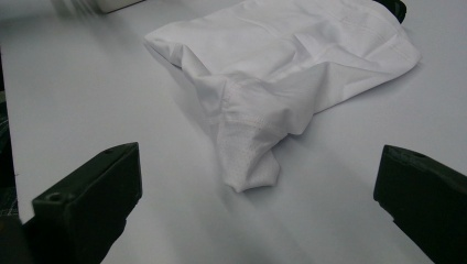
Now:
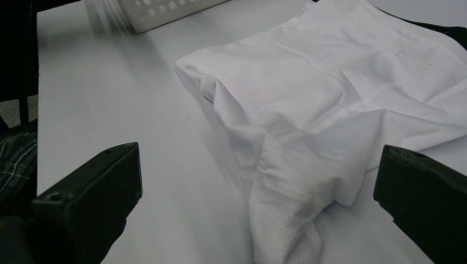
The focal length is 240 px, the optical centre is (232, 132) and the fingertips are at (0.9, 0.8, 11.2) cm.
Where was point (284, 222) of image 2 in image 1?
[245, 146]
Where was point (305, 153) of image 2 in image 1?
[261, 92]
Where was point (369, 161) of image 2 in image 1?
[317, 102]
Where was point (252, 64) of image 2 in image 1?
[216, 34]
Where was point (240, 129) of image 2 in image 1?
[206, 78]
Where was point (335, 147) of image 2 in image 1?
[286, 88]
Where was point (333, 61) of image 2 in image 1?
[288, 29]
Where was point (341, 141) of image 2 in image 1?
[293, 85]
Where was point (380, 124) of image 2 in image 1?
[325, 73]
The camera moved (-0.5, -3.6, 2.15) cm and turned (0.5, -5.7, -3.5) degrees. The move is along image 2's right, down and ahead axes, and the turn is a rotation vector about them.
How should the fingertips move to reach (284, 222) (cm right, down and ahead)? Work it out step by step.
Match in image 1: (245, 146)
Lens distortion: small
With the camera's turn undone = (245, 146) rotated by (-0.5, 5.7, 3.5) degrees = (268, 150)
Parallax in y = 150 - 222 = -72 px
Pixels from centre = 150 - 132 = 18 px
Depth = (focal length × move down - pixels from centre × move ahead) / parallax = (240 × (-3.6) - 18 × 2.15) / (-72) = (-864 - 38.7) / (-72) = -902.7 / (-72) = 12.5 cm
Right of the camera = (x - centre x) × depth / focal length = (284 - 232) × 12.5 / 240 = 2.7 cm
Down from the camera = (y - centre y) × depth / focal length = (222 - 132) × 12.5 / 240 = 4.7 cm
Offset = (right, down, depth) - fingertips = (2.7, 4.7, 12.5) - (0.9, 0.8, 11.2) = (1.8, 3.9, 1.3) cm
Between the fingers? no
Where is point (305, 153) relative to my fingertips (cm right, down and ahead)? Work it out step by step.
Match in image 1: (261, 92)
Lens distortion: small
With the camera's turn undone = (261, 92) rotated by (-0.5, 5.7, 3.5) degrees = (288, 96)
Parallax in y = 96 - 153 = -57 px
Pixels from centre = 96 - 132 = -36 px
Depth = (focal length × move down - pixels from centre × move ahead) / parallax = (240 × (-3.6) - (-36) × 2.15) / (-57) = (-864 - (-77.4)) / (-57) = -786.6 / (-57) = 13.8 cm
Right of the camera = (x - centre x) × depth / focal length = (305 - 232) × 13.8 / 240 = 4.2 cm
Down from the camera = (y - centre y) × depth / focal length = (153 - 132) × 13.8 / 240 = 1.2 cm
Offset = (right, down, depth) - fingertips = (4.2, 1.2, 13.8) - (0.9, 0.8, 11.2) = (3.3, 0.4, 2.6) cm
Between the fingers? no
